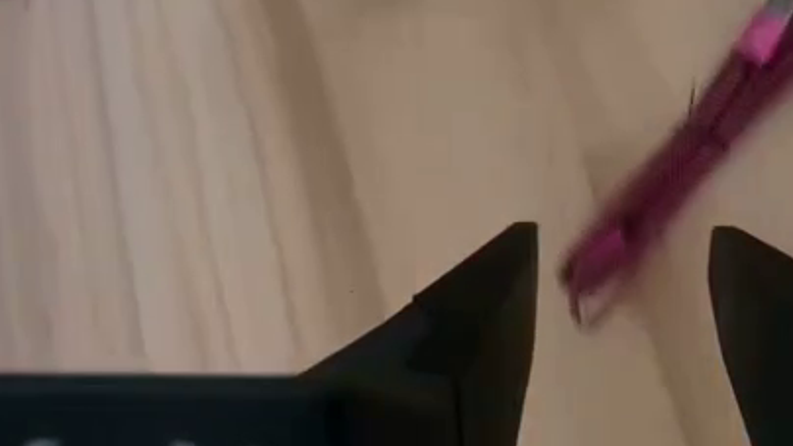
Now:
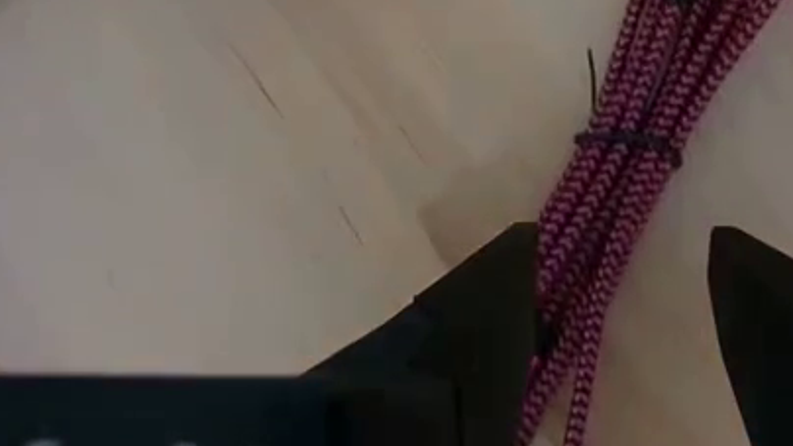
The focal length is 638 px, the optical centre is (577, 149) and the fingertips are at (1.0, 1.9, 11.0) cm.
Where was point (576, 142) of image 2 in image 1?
[671, 132]
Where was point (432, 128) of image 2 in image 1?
[601, 106]
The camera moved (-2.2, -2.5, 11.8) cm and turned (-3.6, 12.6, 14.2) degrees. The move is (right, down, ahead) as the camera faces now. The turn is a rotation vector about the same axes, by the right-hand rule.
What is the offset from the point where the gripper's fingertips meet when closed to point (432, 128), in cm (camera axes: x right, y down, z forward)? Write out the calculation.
Same point in image 1: (601, 106)
Lens distortion: small
Corrected for the turn = (601, 106) rotated by (3.6, -12.6, -14.2) degrees = (444, 78)
Shift in y = 78 - 128 = -50 px
Pixels from centre = 78 - 149 = -71 px
Depth = (focal length · move down - pixels from centre · move ahead) / shift = (638 · (-2.5) - (-71) · 11.8) / (-50) = (-1595 - (-837.8)) / (-50) = -757.2 / (-50) = 15.1 cm
Right of the camera = (x - centre x) · depth / focal length = (432 - 577) · 15.1 / 638 = -3.4 cm
Down from the camera = (y - centre y) · depth / focal length = (128 - 149) · 15.1 / 638 = -0.5 cm
Offset = (right, down, depth) - fingertips = (-3.4, -0.5, 15.1) - (1.0, 1.9, 11.0) = (-4.4, -2.4, 4.1) cm
Is that point where the fingertips would close? no
